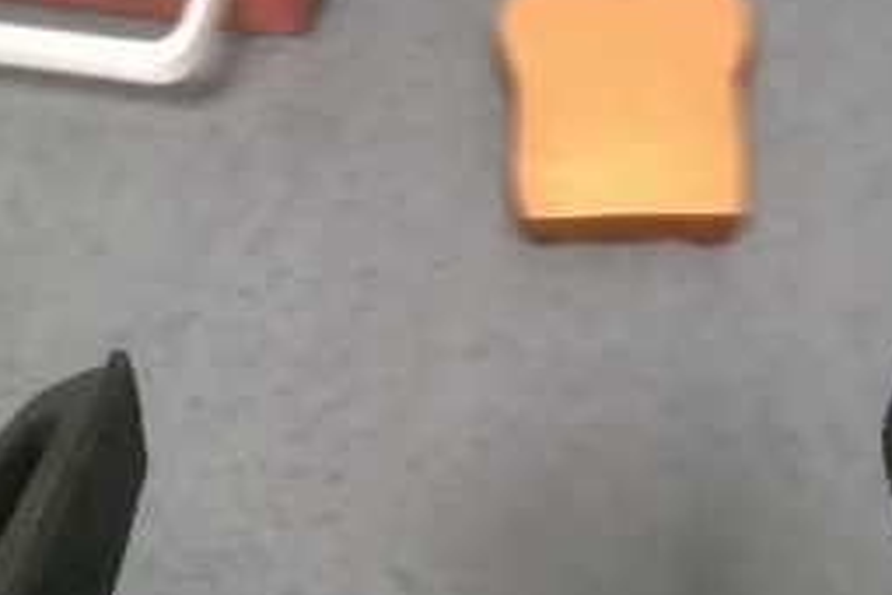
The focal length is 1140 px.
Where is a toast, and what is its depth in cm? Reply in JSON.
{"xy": [624, 47], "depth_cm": 42.3}
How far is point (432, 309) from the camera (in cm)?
41.3
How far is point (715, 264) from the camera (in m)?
0.411
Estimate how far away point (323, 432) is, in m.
0.398
